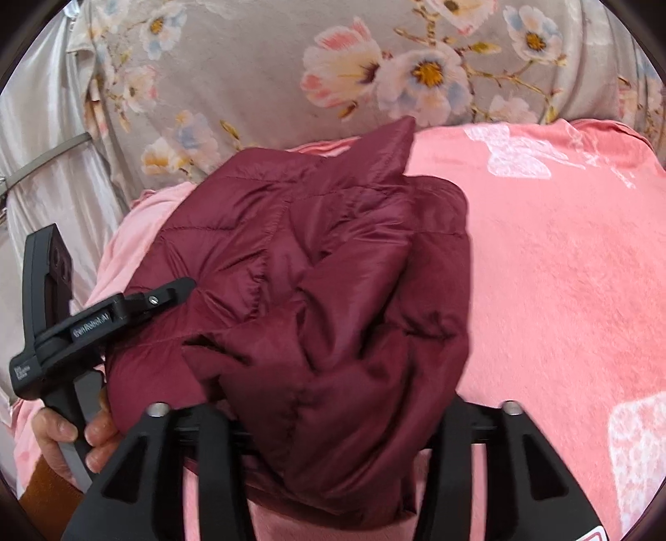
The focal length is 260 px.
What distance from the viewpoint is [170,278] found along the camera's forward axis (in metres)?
0.16

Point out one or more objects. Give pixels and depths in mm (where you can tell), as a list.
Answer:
- jacket [333,291]: 100 mm
- silvery curtain [47,191]
- grey floral cloth [333,63]: 374 mm

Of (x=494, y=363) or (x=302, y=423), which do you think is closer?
(x=302, y=423)

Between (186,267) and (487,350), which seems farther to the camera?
(186,267)

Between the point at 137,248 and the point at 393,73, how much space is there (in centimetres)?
69.0

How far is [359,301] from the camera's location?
0.315ft

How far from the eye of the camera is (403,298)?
10.0 cm

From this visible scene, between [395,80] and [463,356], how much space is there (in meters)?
0.54

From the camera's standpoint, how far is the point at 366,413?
0.07 metres

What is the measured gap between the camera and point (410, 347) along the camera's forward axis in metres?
0.09

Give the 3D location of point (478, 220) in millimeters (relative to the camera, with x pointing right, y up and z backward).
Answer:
(150, 60, -234)

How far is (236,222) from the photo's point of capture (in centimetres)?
17.3

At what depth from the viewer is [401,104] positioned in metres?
0.45

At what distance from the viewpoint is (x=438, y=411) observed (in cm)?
6.7

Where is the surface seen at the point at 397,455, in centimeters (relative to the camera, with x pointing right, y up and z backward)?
(1.9, -5.2, -6.1)

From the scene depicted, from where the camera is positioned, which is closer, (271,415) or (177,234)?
(271,415)

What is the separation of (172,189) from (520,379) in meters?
0.83

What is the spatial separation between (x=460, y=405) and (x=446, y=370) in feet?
0.04
